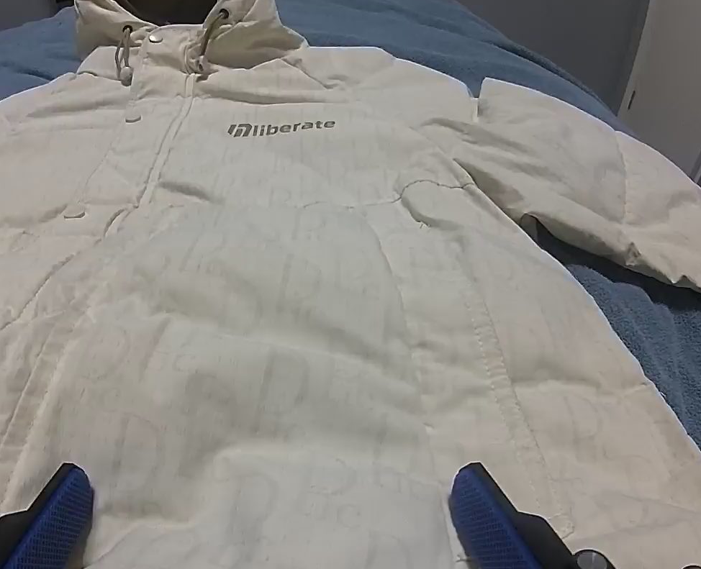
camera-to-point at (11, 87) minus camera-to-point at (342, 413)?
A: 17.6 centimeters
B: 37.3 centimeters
B: 37.3 centimeters
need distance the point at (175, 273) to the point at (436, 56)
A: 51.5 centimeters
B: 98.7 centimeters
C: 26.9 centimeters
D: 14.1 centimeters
A: 51.5 centimeters
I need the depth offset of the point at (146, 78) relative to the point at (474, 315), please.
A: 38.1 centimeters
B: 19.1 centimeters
B: 19.1 centimeters
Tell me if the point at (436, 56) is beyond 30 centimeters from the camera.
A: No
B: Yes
B: Yes
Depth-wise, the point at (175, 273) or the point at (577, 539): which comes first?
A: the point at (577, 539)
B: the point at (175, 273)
A: the point at (577, 539)
